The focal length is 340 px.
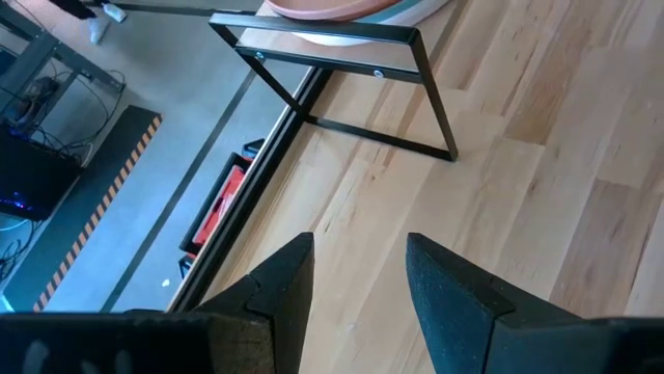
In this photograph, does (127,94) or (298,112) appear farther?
(127,94)

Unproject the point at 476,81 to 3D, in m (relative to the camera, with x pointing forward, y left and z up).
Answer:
(0.367, -0.157, 0.119)

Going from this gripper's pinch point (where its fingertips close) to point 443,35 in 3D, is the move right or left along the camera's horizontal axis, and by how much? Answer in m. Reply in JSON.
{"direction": "right", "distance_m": 0.064}

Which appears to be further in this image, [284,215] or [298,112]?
[298,112]

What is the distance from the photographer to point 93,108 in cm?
262.7

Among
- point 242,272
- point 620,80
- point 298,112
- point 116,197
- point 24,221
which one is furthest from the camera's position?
point 24,221

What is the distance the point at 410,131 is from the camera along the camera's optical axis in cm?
37.7

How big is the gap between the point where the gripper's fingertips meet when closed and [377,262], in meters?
0.233

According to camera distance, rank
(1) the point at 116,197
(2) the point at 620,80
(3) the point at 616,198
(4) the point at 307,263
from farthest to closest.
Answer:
1. (1) the point at 116,197
2. (2) the point at 620,80
3. (3) the point at 616,198
4. (4) the point at 307,263

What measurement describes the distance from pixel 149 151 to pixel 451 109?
222.6 centimetres

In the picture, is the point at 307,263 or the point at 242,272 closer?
the point at 307,263

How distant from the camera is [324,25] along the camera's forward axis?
224mm

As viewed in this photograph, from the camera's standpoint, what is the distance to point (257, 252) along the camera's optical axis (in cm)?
39.8

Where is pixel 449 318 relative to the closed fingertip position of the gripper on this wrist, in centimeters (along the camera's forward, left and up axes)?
(-3.4, -1.6, -1.0)

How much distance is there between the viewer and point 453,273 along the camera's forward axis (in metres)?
0.076

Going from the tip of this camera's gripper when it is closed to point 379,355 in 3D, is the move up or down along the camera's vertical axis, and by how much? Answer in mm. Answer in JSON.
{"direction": "down", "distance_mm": 129}

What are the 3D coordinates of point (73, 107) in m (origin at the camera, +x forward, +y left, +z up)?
(2.591, 2.037, 0.642)

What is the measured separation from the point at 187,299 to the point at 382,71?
13.41 inches

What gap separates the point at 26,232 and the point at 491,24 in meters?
3.168

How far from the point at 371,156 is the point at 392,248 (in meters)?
0.111

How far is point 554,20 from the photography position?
0.357m

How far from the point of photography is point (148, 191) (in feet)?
6.535

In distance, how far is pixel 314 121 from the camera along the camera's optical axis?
17.34 inches

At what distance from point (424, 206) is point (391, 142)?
3.38 inches

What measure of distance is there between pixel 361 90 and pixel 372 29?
229 millimetres

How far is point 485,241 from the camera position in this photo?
0.986ft

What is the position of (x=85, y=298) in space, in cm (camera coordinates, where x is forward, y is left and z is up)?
(185.3, 138.7, -60.6)
